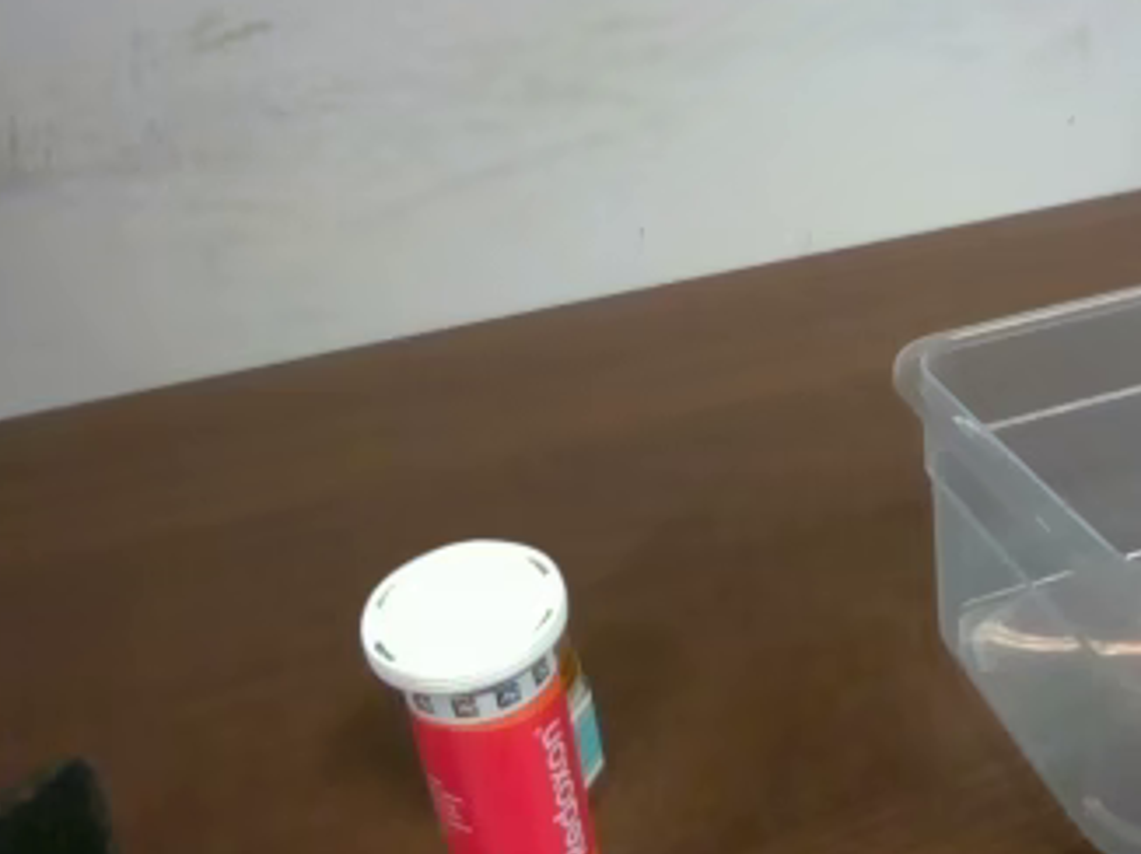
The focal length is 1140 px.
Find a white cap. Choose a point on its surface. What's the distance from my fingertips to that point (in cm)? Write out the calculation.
Where the fingertips would meet: pixel (662, 815), depth ≈ 9.5 cm
White cap: pixel (467, 614), depth ≈ 18.3 cm
Ahead = object depth - fingertip depth = 18.3 - 9.5 = 8.8 cm
Right of the fingertips ≈ -3.2 cm
Down from the fingertips ≈ -0.1 cm
Total distance = √(ahead² + right² + down²) = √(8.8² + (-3.2)² + (-0.1)²) = 9.4 cm
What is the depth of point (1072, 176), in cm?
68.3
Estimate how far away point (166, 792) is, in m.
0.347
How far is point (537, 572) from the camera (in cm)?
19.0
